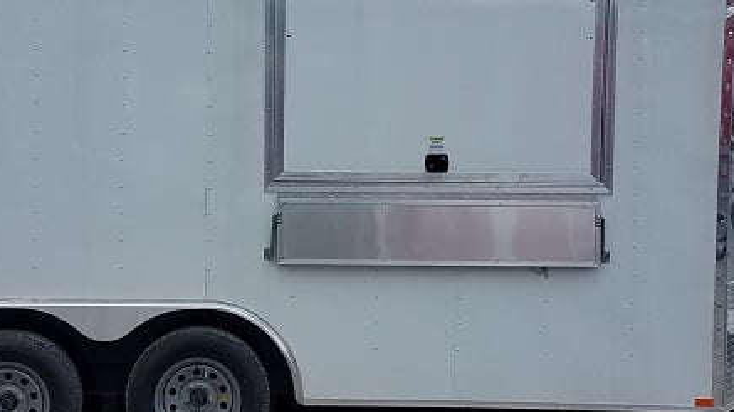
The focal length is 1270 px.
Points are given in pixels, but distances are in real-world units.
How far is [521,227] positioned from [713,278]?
1029mm

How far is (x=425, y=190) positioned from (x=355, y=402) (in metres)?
1.16

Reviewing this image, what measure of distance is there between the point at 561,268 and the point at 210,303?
71.2 inches

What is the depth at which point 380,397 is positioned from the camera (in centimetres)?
661

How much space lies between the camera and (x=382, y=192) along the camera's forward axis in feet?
21.3

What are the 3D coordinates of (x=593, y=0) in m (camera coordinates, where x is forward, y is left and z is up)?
(6.52, -1.16, 1.05)

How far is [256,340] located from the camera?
661cm

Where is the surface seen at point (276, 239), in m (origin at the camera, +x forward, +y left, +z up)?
(6.45, 0.46, -0.17)

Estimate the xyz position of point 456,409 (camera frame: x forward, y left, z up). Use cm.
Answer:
(736, -51, -117)

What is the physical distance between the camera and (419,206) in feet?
21.3

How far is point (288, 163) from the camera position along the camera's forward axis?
6470 mm

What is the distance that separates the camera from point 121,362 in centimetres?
661

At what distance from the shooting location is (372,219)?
648 cm

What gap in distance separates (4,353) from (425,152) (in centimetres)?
238

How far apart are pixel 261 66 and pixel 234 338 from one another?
4.60 feet

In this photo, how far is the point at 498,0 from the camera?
21.3 feet

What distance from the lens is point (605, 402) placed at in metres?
6.65
